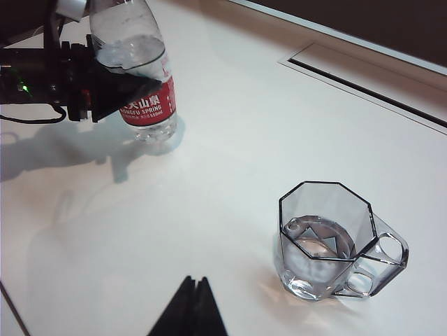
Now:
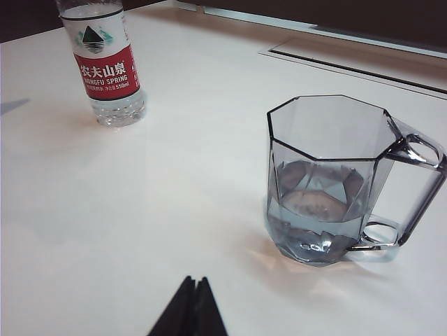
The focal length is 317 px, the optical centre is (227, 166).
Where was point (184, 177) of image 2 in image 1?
[210, 209]
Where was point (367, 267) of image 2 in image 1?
[347, 304]
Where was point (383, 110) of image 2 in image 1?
[368, 204]
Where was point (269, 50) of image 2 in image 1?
[288, 60]
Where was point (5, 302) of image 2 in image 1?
[85, 316]
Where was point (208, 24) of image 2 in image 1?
[231, 18]
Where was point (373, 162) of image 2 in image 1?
[351, 262]
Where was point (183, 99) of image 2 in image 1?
[207, 120]
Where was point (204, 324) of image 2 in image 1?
on the gripper
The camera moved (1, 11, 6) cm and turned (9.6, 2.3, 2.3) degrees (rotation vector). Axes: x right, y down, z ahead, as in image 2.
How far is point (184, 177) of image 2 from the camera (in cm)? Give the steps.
Same point in image 1: (210, 209)
Lens distortion: small
Corrected for the turn = (210, 209) rotated by (-9.6, -2.3, -2.3) degrees = (199, 266)
Parallax in y = 266 - 177 = 89 px
Pixels from centre = 266 - 166 = 100 px
Depth = (focal length * move down - pixels from centre * move ahead) / parallax = (317 * 11 - 100 * 6) / 89 = (3487 - 600) / 89 = 2887 / 89 = 32.4 cm
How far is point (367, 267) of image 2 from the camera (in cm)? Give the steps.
Same point in image 1: (347, 304)
Lens distortion: small
Corrected for the turn = (347, 304) rotated by (-9.6, -2.3, -2.3) degrees = (350, 365)
Parallax in y = 365 - 267 = 98 px
Pixels from centre = 365 - 166 = 199 px
Depth = (focal length * move down - pixels from centre * move ahead) / parallax = (317 * 11 - 199 * 6) / 98 = (3487 - 1194) / 98 = 2293 / 98 = 23.4 cm
